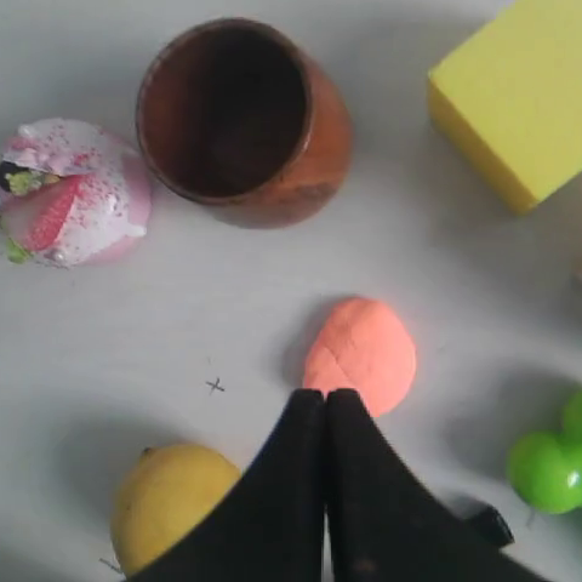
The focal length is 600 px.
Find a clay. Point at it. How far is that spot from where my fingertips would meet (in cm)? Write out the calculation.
Where the fingertips would meet: at (327, 434), depth ≈ 12.0 cm
Clay: at (360, 354), depth ≈ 26.1 cm
Forward = object depth - fingertip depth = 26.1 - 12.0 = 14.1 cm
Right of the fingertips ≈ 1.6 cm
Down from the fingertips ≈ 0.5 cm
Total distance = √(forward² + right² + down²) = √(14.1² + 1.6² + 0.5²) = 14.2 cm
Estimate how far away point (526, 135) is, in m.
0.211
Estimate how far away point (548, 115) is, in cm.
21.0
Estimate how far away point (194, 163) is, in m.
0.245
